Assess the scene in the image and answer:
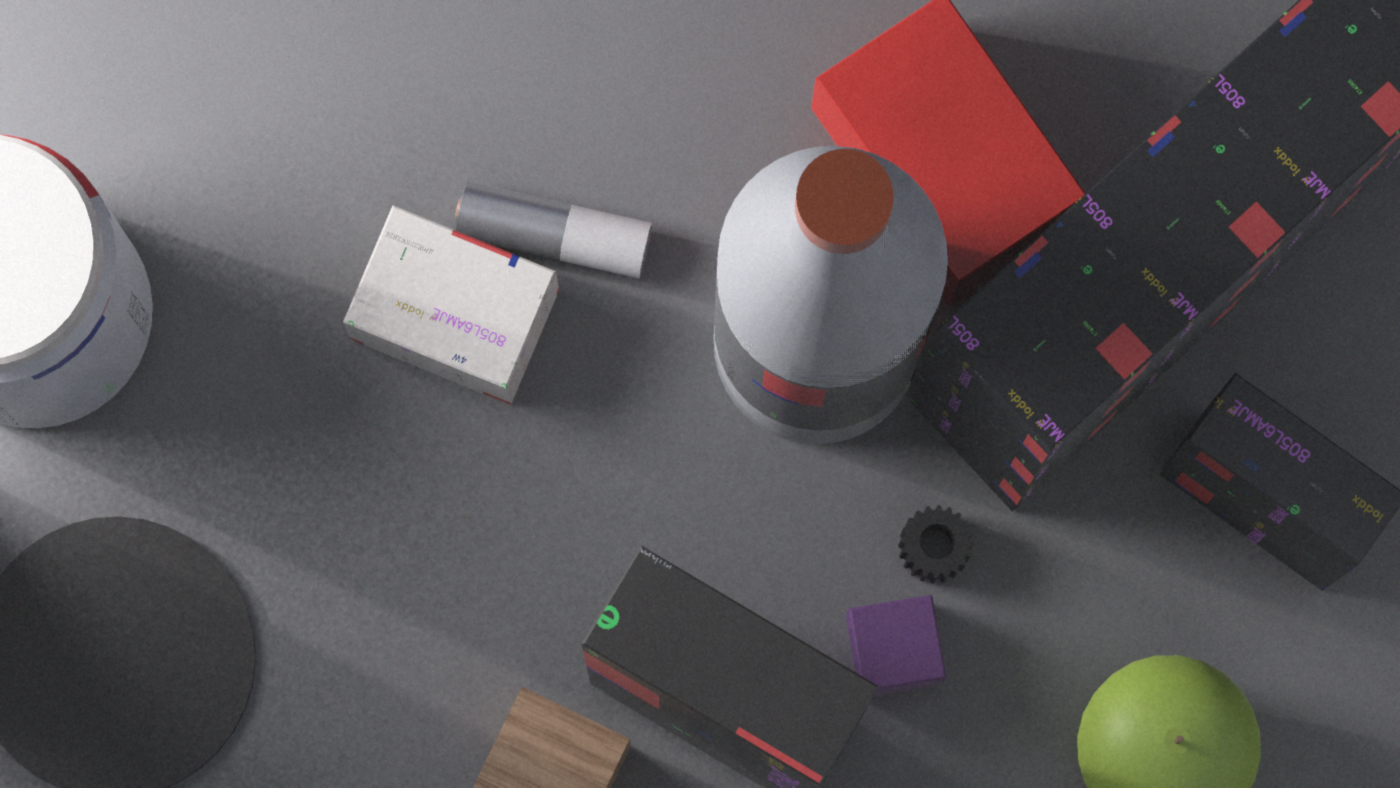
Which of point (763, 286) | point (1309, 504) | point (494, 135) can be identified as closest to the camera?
point (763, 286)

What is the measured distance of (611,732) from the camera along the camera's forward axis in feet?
5.618

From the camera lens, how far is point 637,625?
5.208 ft

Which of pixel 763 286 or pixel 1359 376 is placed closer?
pixel 763 286

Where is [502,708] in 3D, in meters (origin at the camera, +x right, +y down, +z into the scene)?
(-0.072, 0.115, 1.756)

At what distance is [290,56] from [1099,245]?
1.149 feet

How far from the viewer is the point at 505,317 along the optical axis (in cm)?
173.1

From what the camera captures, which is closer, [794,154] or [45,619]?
[794,154]

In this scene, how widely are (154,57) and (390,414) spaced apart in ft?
0.527

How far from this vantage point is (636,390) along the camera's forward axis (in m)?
1.772

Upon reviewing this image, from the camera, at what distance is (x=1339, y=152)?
1.605 meters

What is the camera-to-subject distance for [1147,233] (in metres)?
1.601

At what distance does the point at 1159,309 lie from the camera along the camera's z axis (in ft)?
5.240

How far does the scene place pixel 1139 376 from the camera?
164.0 cm

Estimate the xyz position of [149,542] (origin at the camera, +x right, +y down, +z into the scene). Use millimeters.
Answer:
(-201, 54, 1760)

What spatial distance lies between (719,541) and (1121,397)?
0.581 ft

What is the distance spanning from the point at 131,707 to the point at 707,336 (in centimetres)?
25.1
